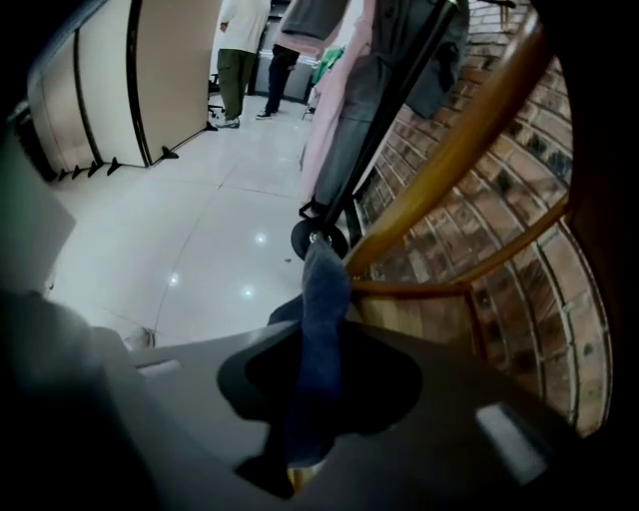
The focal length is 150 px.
Is the spot at (258, 220) in front of the spot at (332, 165), as seen from the camera? (Y/N)
N
Compute the norm of the vector from the spot at (332, 165) to the spot at (197, 331).
27.3 inches
i need the depth for the spot at (415, 274)
15.8 inches
